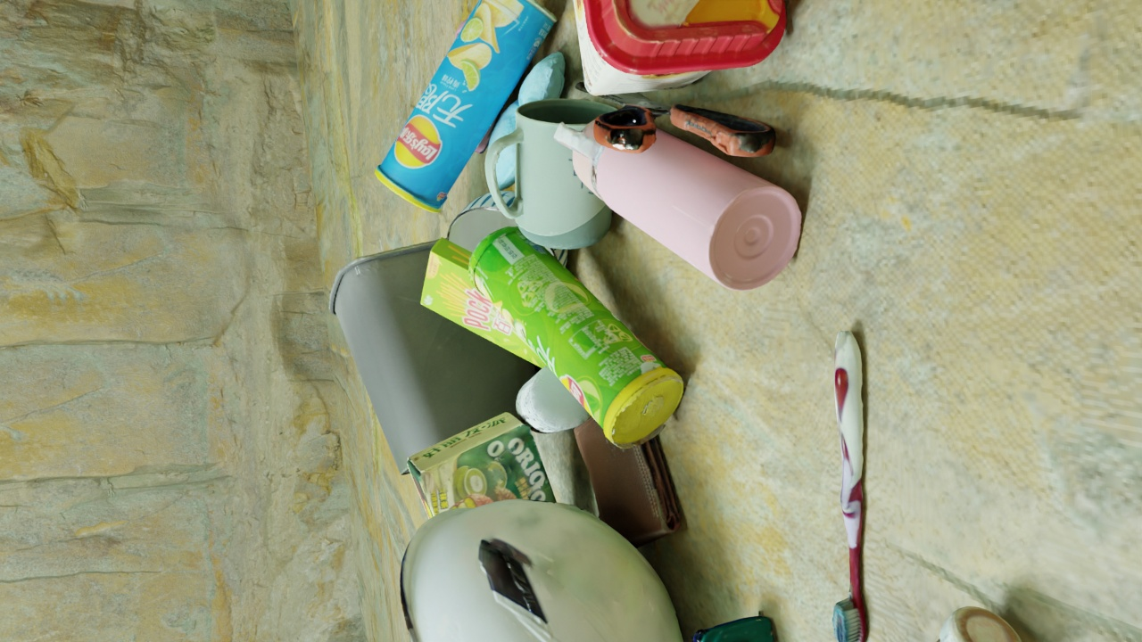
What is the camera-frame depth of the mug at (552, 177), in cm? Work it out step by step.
Edge pixels: (554, 98), (555, 249)
Real size across the line of sight ≈ 12.2 cm
Apparent size = √((555 - 554)² + (249 - 98)²) = 151 px
Focal length ≈ 820 px
Distance = focal length × real size / apparent size = 820 × 12.2 / 151 = 66.3 cm
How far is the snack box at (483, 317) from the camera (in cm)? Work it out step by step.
Edge pixels: (420, 295), (543, 362)
Real size across the line of sight ≈ 13.5 cm
Apparent size = √((543 - 420)² + (362 - 295)²) = 140 px
Distance = focal length × real size / apparent size = 820 × 13.5 / 140 = 79.1 cm
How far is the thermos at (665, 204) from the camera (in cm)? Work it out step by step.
Edge pixels: (554, 135), (794, 255)
Real size across the line of sight ≈ 17.7 cm
Apparent size = √((794 - 554)² + (255 - 135)²) = 268 px
Distance = focal length × real size / apparent size = 820 × 17.7 / 268 = 54.2 cm
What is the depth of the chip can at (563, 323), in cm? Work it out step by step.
Edge pixels: (480, 240), (664, 424)
Real size across the line of sight ≈ 21.2 cm
Apparent size = √((664 - 480)² + (424 - 240)²) = 260 px
Distance = focal length × real size / apparent size = 820 × 21.2 / 260 = 66.9 cm
